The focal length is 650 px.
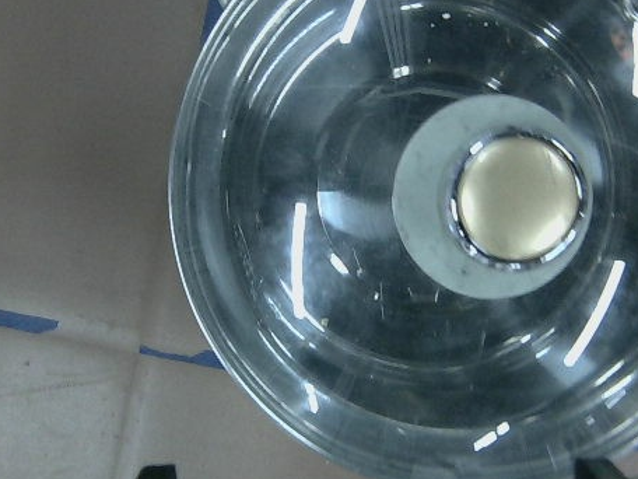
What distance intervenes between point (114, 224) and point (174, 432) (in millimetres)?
132

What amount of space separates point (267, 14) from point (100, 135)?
0.556 feet

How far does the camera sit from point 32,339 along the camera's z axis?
0.39 meters

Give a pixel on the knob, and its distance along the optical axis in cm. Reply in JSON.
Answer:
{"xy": [518, 196], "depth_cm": 19.6}

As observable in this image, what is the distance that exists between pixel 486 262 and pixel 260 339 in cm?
10.7

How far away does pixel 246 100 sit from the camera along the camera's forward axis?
27.2cm

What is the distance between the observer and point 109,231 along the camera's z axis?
0.39 meters

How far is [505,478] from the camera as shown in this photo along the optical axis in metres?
0.26

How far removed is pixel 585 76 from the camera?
302 mm

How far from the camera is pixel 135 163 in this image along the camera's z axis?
1.269ft

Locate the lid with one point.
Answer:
[336, 255]

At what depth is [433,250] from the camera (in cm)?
21.6

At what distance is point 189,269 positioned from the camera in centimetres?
25.6

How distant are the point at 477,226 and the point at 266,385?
115mm

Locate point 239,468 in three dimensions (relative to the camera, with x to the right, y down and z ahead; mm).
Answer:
(-49, 141, 402)

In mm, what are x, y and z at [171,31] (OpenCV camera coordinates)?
(-86, -122, 381)

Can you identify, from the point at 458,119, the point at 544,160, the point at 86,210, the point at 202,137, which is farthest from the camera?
the point at 86,210

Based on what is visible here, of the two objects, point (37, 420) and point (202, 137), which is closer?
point (202, 137)

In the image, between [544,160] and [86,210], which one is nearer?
[544,160]
